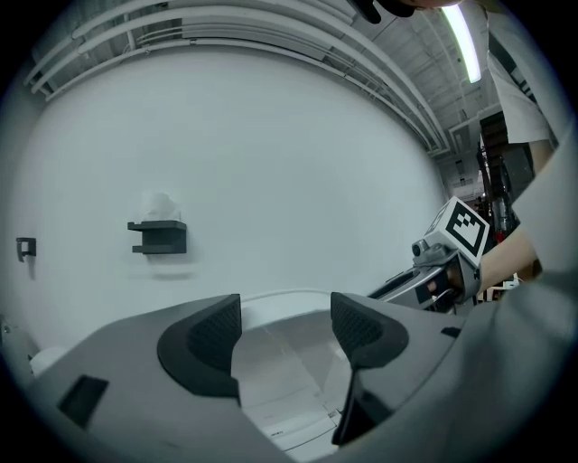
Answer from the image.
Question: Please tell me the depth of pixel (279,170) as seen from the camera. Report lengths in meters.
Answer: Its depth is about 0.555m.

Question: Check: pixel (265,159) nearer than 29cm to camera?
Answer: No.

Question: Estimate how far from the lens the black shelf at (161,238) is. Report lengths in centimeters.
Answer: It's 36.0cm away.

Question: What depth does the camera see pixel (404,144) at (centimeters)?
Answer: The camera is 123.6cm from pixel (404,144).

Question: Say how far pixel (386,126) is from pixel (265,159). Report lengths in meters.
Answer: Roughly 1.601m.

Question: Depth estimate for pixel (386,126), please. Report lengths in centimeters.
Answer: Around 111.4cm.

